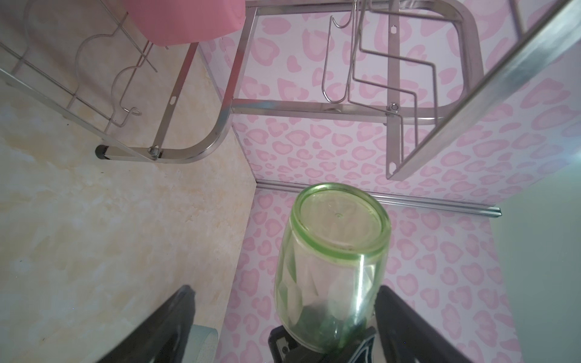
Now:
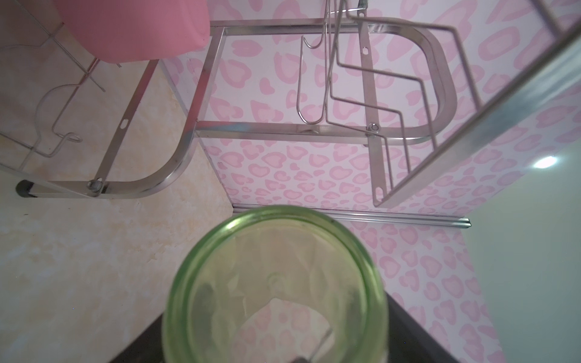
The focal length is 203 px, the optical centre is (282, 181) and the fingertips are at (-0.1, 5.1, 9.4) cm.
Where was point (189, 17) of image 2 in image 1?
[229, 4]
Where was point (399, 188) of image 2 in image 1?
[407, 161]
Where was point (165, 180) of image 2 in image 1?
[206, 150]
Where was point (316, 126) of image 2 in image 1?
[340, 105]
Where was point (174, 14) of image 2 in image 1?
[217, 2]
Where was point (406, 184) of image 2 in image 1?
[413, 157]
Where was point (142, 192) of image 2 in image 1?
[187, 159]
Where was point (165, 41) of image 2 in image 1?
[206, 25]
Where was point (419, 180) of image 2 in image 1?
[421, 155]
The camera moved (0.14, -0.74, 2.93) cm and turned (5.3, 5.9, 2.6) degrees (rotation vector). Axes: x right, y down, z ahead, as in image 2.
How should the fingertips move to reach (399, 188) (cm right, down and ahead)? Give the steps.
Same point in image 1: (407, 161)
Lens distortion: small
With the camera's turn undone = (407, 161) rotated by (-5.3, -5.9, -2.6) degrees = (379, 176)
Shift in x = 379 - 399 = -20 px
Pixels from centre = 379 - 282 = 97 px
Depth = (focal length * move right - pixels from centre * move ahead) / shift = (203 * 0.14 - 97 * 2.93) / (-20) = (28.42 - 284.21) / (-20) = -255.79 / (-20) = 12.8 cm
Right of the camera = (x - centre x) * depth / focal length = (399 - 282) * 12.8 / 203 = 7.4 cm
Down from the camera = (y - centre y) * depth / focal length = (188 - 181) * 12.8 / 203 = 0.4 cm
From the fingertips = (right, down, depth) - fingertips = (7.4, 0.4, 12.8) - (-0.1, 5.1, 9.4) = (7.5, -4.7, 3.4) cm
Is that point where the fingertips would close? no
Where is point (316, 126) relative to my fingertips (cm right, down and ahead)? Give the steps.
Same point in image 1: (340, 105)
Lens distortion: small
With the camera's turn undone = (340, 105) rotated by (-5.3, -5.9, -2.6) degrees = (314, 125)
Shift in x = 314 - 316 = -2 px, too small to triangulate
Depth by eye ≈ 19.9 cm
Right of the camera ≈ 3.4 cm
Down from the camera ≈ -5.1 cm
From the fingertips = (right, down, depth) - fingertips = (3.4, -5.1, 19.9) - (-0.1, 5.1, 9.4) = (3.5, -10.2, 10.5) cm
Is that point where the fingertips would close? no
